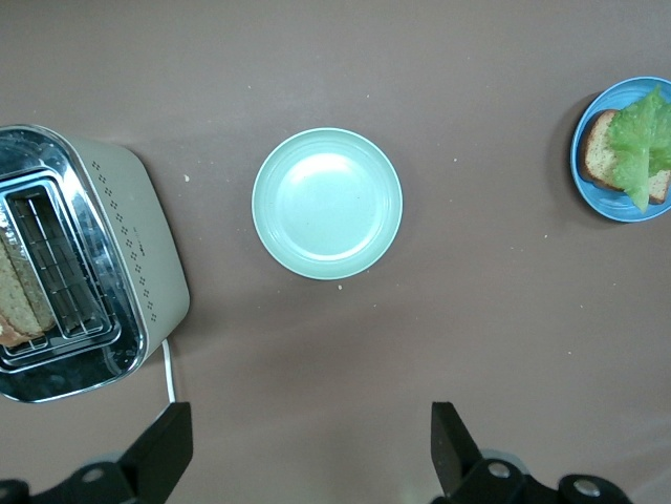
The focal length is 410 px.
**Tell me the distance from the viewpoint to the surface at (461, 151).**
56.4 cm, roughly.

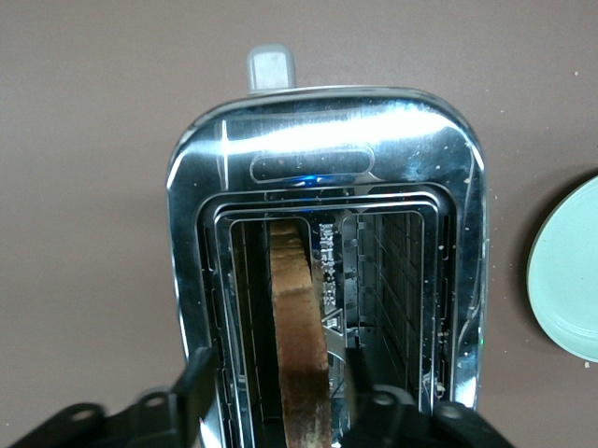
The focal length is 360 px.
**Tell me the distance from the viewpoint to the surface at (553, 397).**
38.6 cm, roughly.

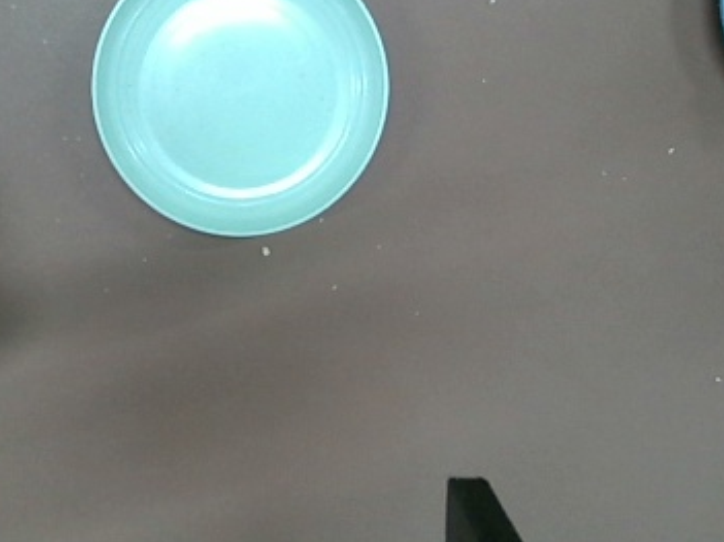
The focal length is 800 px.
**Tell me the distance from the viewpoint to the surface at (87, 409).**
57.5 cm, roughly.

